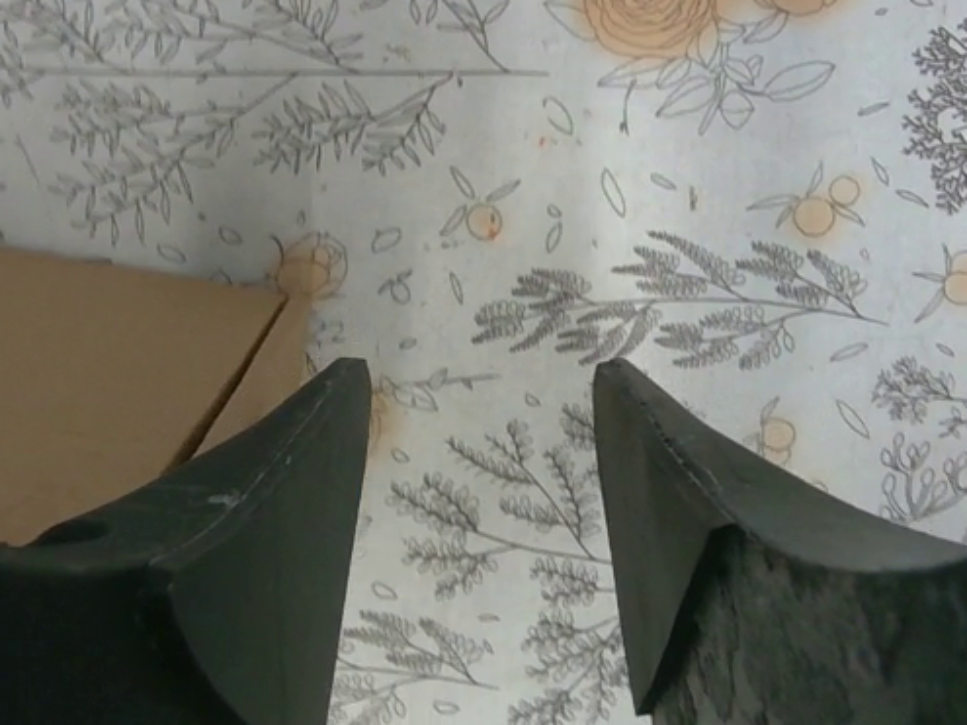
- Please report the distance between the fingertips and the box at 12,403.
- 9.4 centimetres.
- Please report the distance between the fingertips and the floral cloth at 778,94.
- 12.8 centimetres.
